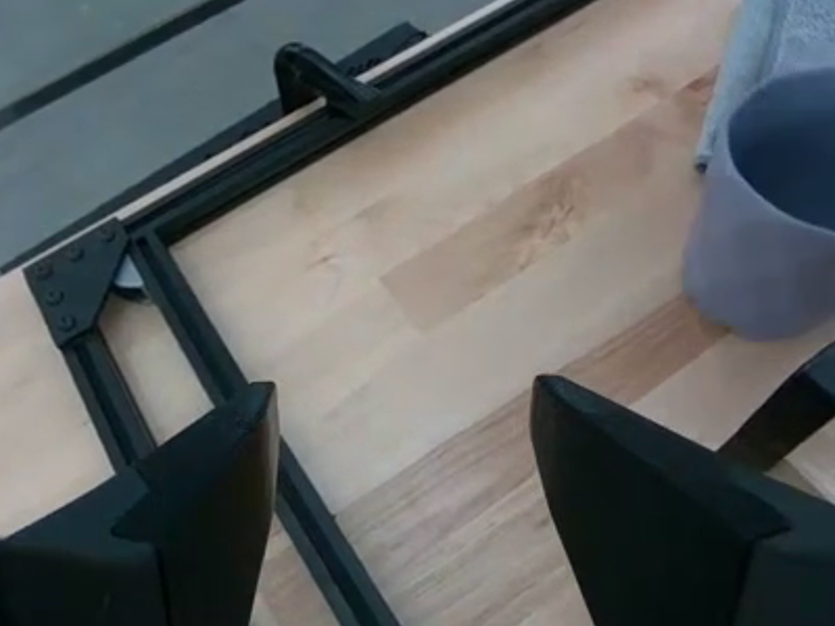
Along the gripper's pointing direction, how far is the fingertip plane from the grey cloth at [802, 23]? Use a full sentence.
Answer:
In the gripper's forward direction, the gap from the tips to the grey cloth at [802, 23] measures 338 millimeters.
How far do I need to slide sideways to line up with the grey cloth at [802, 23]? Use a full sentence.
Answer:
Measured left/right from the fingertips, the grey cloth at [802, 23] sits 268 millimeters right.
Homework: in the wrist camera image, how far above or below the gripper axis is the grey cloth at [802, 23]? Use a full sentence.
Answer:
For the arm to point straight at the grey cloth at [802, 23], its up/down shift in the gripper's own frame is 69 millimeters up.
